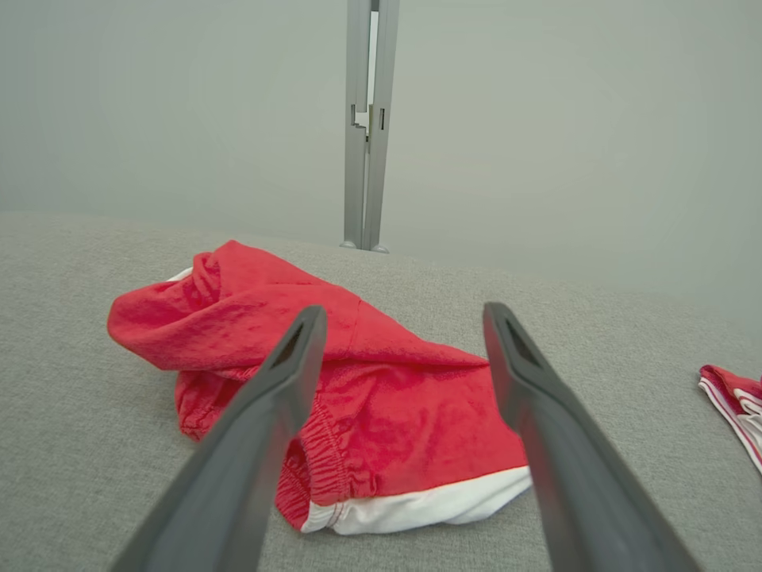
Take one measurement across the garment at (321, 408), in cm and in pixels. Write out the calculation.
True span ≈ 24.2 cm
Edges: (114, 303), (505, 502)
Apparent span = √((505 − 114)² + (502 − 303)²) = 439 px
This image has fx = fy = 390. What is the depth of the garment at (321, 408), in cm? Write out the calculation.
Depth = focal length × true span ÷ apparent span = 390 × 24.2 ÷ 439 = 21.5 cm
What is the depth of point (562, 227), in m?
0.746
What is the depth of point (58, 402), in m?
0.254
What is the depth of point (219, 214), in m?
0.841
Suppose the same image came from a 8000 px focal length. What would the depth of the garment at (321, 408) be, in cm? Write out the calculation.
Depth = focal length × true span ÷ apparent span = 8000 × 24.2 ÷ 439 = 441.0 cm
